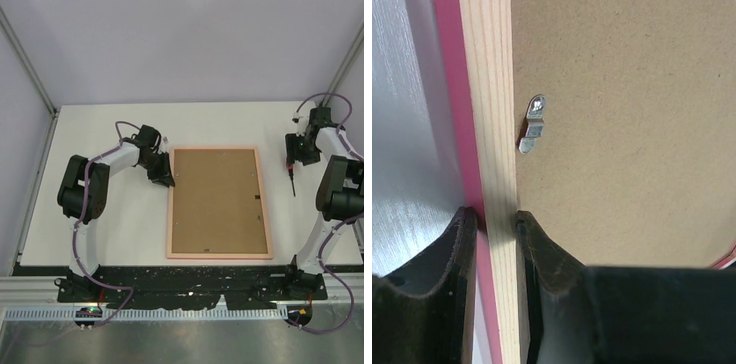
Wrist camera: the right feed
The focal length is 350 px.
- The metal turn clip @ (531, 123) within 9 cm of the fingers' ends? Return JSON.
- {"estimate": true}
